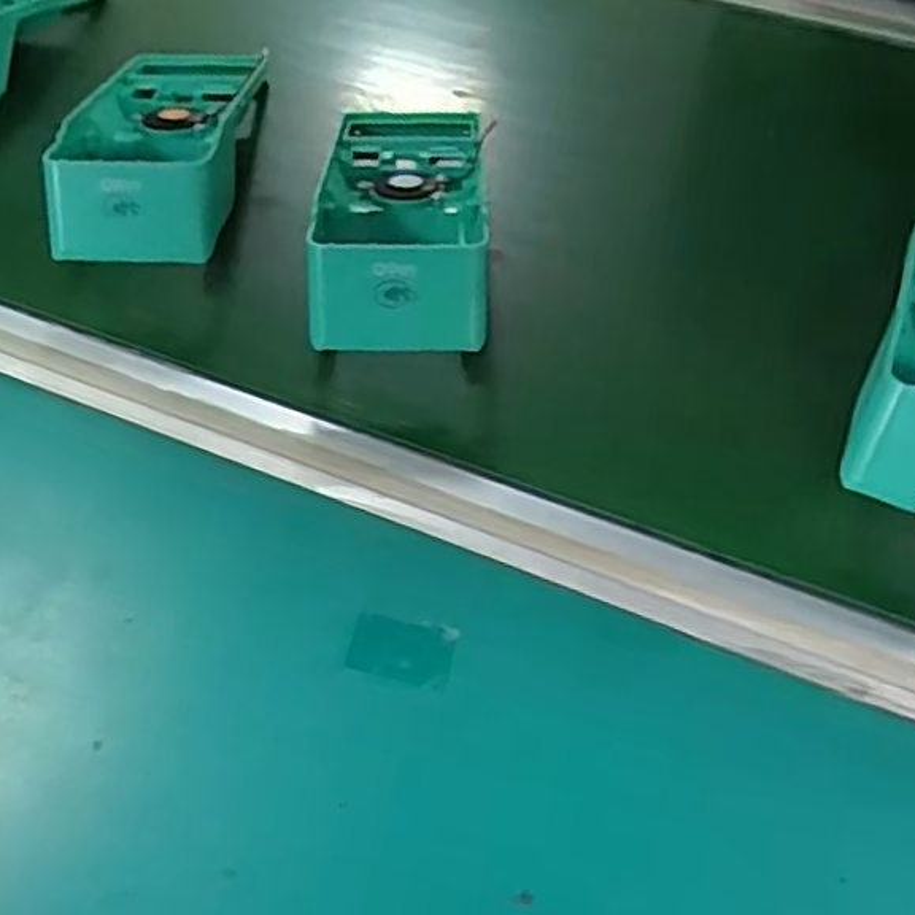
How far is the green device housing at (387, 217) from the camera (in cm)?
46.8
